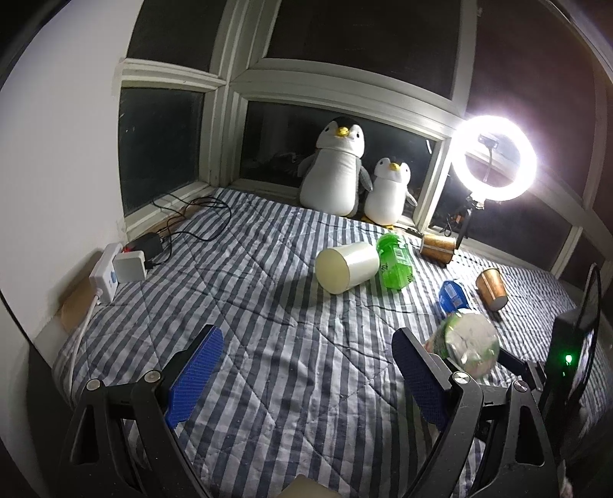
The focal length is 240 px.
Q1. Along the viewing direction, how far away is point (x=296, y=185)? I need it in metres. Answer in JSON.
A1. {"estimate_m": 0.825}

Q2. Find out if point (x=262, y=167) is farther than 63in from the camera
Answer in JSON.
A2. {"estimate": false}

